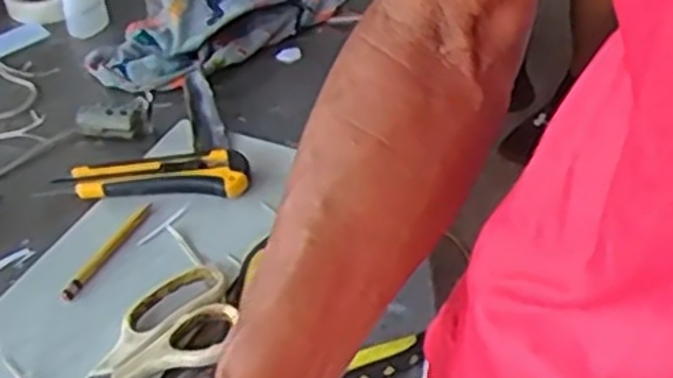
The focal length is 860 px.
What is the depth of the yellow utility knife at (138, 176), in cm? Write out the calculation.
Edges: (52, 181), (250, 178)
True size parallel to the image plane: about 15.1 cm
Apparent size = sqrt((250 - 52)^2 + (181 - 178)^2) = 198 px
Distance = focal length * true size / apparent size = 860 * 15.1 / 198 = 65.6 cm
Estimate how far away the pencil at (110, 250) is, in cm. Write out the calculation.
Edges: (149, 203), (63, 298)
True size parallel to the image plane: about 9.1 cm
Apparent size = sqrt((149 - 63)^2 + (298 - 203)^2) = 128 px
Distance = focal length * true size / apparent size = 860 * 9.1 / 128 = 61.1 cm
